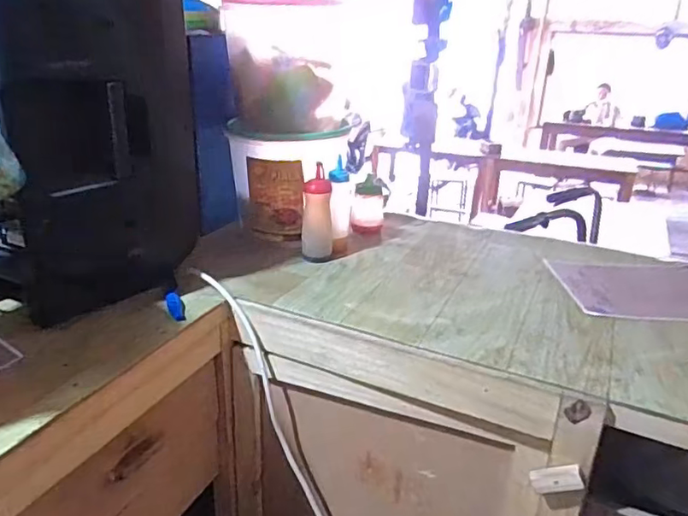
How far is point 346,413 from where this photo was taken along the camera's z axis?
945 mm

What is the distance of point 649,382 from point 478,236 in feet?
1.762

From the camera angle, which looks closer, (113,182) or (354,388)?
(113,182)

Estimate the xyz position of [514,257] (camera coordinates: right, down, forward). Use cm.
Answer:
(33.6, -0.1, 114.3)

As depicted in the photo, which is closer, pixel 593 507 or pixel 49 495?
pixel 49 495

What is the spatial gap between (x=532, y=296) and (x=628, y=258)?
0.295 meters

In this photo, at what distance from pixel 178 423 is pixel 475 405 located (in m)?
0.468

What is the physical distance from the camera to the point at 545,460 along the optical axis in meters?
0.814

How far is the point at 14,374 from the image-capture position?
737 millimetres

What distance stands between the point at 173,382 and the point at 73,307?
0.646 feet

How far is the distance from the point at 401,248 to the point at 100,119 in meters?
0.652

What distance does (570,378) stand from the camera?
2.566ft

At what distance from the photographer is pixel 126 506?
82.6cm

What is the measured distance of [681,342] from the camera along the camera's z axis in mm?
880

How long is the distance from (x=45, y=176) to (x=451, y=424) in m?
0.690

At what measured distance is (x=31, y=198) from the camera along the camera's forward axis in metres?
0.746

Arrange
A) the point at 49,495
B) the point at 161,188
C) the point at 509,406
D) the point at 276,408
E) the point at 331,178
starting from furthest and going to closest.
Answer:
the point at 331,178, the point at 276,408, the point at 161,188, the point at 509,406, the point at 49,495

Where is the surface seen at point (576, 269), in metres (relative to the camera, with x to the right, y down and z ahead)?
(0.436, 0.022, 1.092)

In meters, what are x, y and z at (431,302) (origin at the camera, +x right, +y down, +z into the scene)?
(0.147, 0.076, 0.969)

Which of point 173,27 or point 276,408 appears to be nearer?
point 173,27

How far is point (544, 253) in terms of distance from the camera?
3.804 feet

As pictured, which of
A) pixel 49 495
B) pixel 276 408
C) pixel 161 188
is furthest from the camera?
pixel 276 408

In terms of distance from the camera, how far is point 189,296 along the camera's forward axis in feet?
3.126
